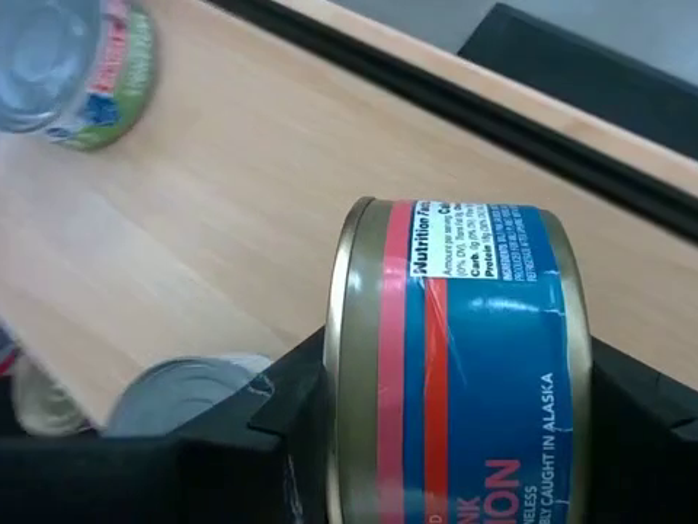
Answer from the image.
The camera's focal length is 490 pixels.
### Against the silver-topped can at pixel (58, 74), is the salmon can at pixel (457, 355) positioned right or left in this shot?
right

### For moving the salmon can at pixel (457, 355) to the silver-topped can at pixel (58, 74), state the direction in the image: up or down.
up

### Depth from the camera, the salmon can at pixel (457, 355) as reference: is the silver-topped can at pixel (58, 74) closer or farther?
farther

